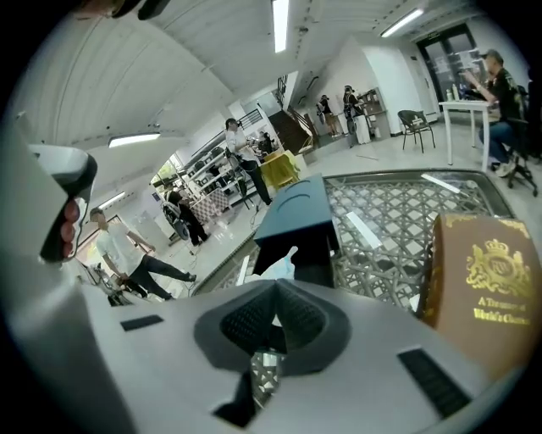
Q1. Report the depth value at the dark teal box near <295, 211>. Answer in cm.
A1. The depth is 24.8 cm.

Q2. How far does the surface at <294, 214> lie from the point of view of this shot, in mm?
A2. Its depth is about 241 mm.

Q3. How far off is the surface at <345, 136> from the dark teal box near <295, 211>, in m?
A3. 4.199 m or so.

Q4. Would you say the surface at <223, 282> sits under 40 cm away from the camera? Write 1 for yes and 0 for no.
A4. 1

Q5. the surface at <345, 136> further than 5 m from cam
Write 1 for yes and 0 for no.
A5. 0

